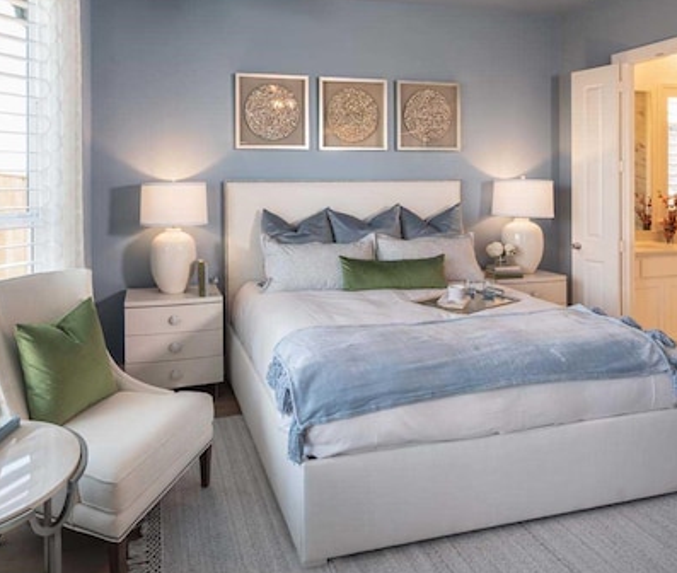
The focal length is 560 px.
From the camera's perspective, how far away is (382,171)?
433 cm

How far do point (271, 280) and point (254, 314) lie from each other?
486 mm

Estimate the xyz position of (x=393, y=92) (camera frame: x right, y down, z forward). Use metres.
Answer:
(0.41, -1.52, 4.28)

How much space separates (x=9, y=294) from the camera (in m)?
2.15

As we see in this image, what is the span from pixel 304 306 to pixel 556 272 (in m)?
2.76

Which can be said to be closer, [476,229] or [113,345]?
[113,345]

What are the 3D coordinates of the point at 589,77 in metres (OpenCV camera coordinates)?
(1.86, -1.58, 4.25)

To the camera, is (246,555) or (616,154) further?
(616,154)

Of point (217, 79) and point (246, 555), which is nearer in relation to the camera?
point (246, 555)

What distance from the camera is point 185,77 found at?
12.2ft

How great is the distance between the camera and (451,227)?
4.23m

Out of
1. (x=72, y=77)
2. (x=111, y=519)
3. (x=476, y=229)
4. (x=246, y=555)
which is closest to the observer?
(x=111, y=519)

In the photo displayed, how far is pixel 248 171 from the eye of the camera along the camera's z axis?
3.99 metres

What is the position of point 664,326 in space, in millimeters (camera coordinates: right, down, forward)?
(2638, 298, 4932)

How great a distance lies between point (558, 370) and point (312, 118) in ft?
8.51

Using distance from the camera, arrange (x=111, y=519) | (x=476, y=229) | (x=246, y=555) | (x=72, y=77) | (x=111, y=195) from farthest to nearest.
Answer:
1. (x=476, y=229)
2. (x=111, y=195)
3. (x=72, y=77)
4. (x=246, y=555)
5. (x=111, y=519)

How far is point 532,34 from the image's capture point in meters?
4.57

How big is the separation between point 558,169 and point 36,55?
13.2ft

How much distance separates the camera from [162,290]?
11.8 ft

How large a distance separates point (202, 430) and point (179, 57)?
264cm

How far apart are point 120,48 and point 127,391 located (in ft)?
8.02

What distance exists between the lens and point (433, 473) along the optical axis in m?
2.19

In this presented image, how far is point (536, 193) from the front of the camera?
427 cm
